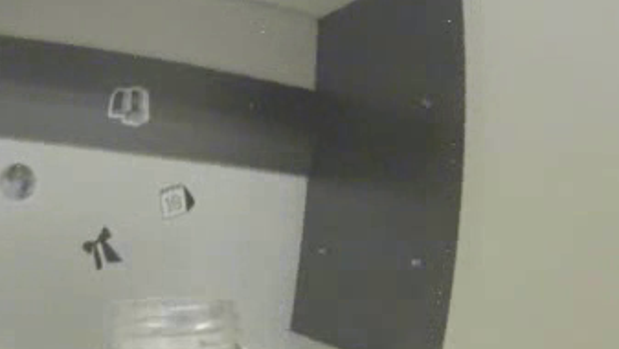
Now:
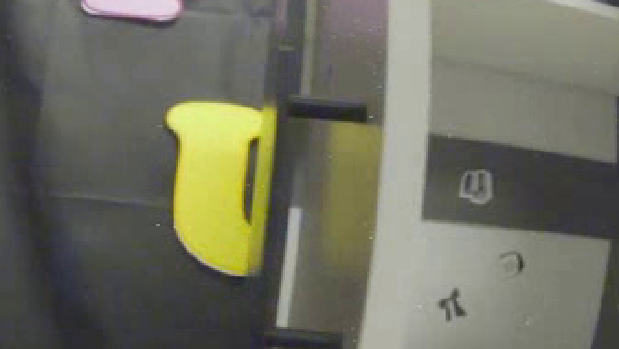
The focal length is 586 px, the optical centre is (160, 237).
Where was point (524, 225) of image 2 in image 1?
[192, 155]
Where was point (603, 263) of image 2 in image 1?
[299, 203]
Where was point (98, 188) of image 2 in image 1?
out of view
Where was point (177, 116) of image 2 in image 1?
out of view
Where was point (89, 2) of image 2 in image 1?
out of view
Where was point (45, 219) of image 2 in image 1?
out of view
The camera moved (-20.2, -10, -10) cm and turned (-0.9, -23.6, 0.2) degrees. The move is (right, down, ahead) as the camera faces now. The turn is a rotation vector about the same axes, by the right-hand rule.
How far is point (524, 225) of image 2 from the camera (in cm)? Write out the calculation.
In image 1: (192, 155)
Lens distortion: too large to triangulate
Depth ≈ 69.4 cm
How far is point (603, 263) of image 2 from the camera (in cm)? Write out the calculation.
In image 1: (299, 203)
Lens distortion: too large to triangulate
Depth ≈ 68.0 cm
